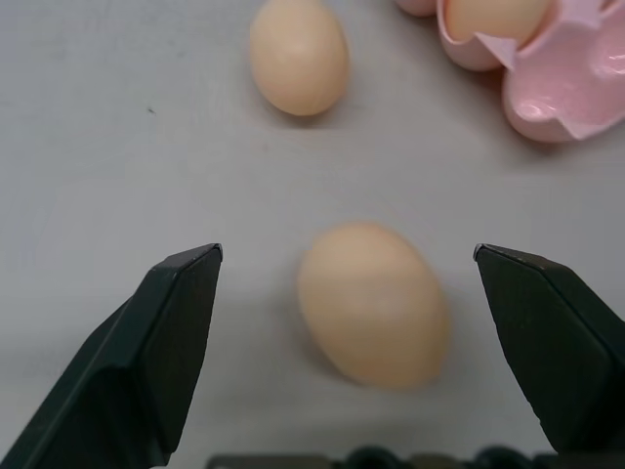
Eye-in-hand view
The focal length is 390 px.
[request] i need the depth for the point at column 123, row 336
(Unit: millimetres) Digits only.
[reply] 62
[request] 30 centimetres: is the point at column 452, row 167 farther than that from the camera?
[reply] No
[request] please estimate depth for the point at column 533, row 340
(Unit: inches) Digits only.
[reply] 3.0
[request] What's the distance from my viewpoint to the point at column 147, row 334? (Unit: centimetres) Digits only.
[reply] 6.2
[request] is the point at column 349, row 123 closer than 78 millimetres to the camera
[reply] No
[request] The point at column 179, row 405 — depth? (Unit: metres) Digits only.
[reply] 0.072
